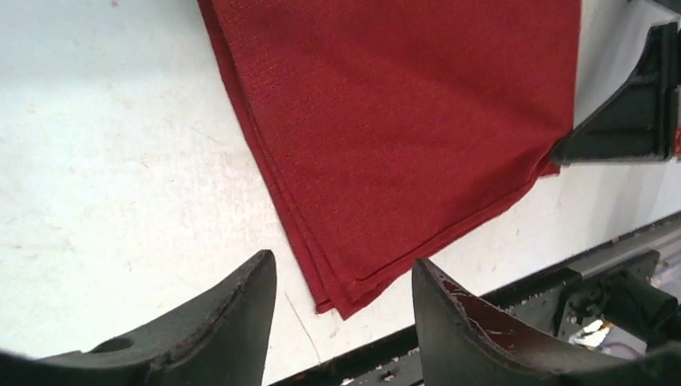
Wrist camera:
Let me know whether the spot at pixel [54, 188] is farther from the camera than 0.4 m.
Nope

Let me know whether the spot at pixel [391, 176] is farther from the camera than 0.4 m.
Nope

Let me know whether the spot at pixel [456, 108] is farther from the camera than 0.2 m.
Yep

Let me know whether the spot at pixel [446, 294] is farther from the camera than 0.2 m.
Nope

